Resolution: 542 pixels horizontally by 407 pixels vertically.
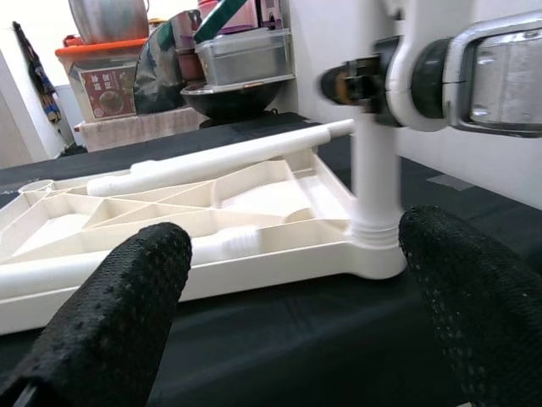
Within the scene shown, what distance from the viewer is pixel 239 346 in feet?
0.767

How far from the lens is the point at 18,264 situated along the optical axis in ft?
0.915

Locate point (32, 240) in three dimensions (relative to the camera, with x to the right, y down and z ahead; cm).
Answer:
(-29.0, 4.6, 40.1)

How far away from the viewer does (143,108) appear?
1.208m

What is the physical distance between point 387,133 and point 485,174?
0.260 metres

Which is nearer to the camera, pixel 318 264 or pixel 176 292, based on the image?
pixel 176 292

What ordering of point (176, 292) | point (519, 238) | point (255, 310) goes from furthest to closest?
point (519, 238)
point (255, 310)
point (176, 292)

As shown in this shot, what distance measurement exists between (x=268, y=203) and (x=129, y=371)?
1.185 ft

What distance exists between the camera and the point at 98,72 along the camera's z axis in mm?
1140

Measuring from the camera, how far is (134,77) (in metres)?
1.169

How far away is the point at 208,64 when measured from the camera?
38.00 inches

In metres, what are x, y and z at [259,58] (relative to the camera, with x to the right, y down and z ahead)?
(-0.047, -0.398, 0.949)

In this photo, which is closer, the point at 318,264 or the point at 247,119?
the point at 318,264

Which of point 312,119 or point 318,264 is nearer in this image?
point 318,264

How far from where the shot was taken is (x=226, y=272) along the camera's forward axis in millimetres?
271

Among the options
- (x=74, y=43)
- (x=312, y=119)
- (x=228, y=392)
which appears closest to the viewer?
(x=228, y=392)

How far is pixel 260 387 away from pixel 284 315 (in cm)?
5.3

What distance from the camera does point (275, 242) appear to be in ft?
0.977

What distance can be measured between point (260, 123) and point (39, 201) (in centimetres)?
53.5

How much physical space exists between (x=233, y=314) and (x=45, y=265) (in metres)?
0.160

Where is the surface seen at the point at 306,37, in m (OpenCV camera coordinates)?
(0.075, -0.405, 0.844)

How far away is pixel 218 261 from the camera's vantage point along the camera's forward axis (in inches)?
10.98

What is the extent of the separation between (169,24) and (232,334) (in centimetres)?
119.2
